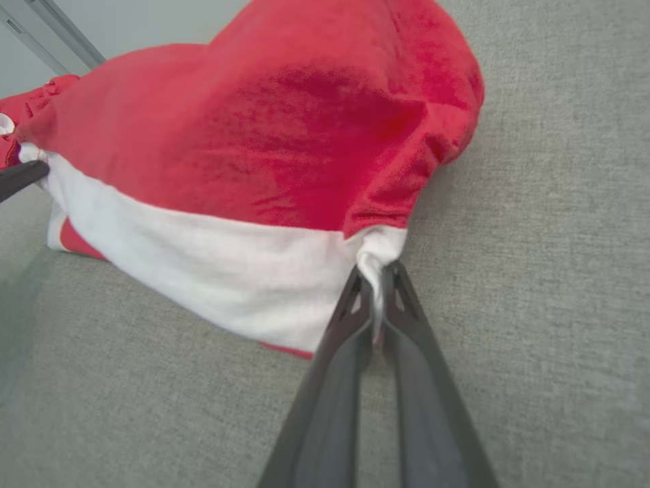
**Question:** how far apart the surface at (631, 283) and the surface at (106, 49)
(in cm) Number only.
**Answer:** 122.1

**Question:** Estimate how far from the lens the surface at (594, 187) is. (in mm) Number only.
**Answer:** 102

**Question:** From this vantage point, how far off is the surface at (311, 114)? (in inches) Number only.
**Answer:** 3.6

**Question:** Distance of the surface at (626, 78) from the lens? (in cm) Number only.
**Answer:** 11.8

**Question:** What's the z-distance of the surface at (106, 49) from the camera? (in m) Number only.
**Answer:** 0.952

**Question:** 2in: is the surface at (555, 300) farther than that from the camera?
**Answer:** yep

